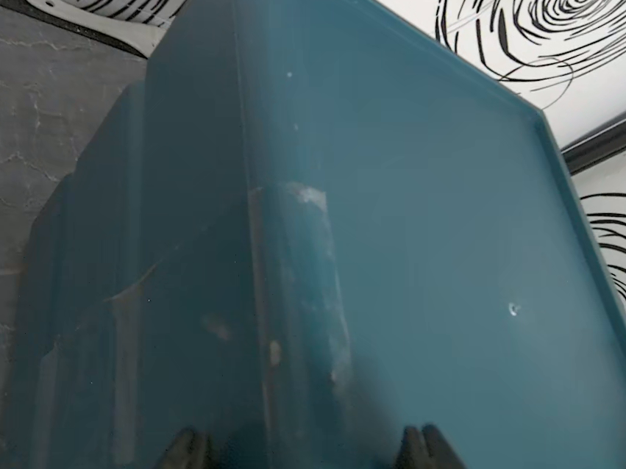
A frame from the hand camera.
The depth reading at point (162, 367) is 0.12 meters.
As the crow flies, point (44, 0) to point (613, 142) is 0.76 meters.
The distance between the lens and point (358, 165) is 0.13 meters.
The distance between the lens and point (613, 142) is 0.74 meters.
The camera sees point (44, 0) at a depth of 0.35 meters.
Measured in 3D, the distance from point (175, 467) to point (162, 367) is 0.04 meters.
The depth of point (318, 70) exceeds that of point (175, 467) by 0.05 meters.
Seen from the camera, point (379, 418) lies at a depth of 0.10 meters.
